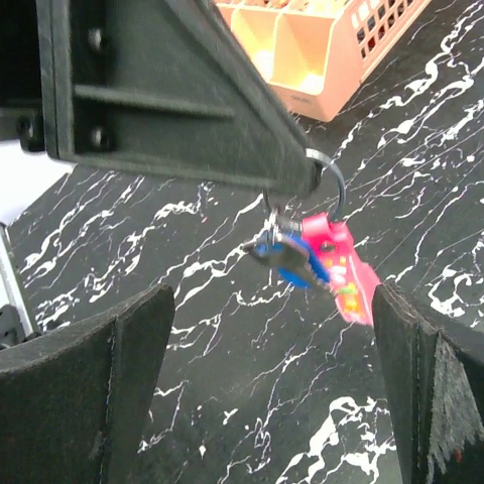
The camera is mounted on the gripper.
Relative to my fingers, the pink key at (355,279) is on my right.
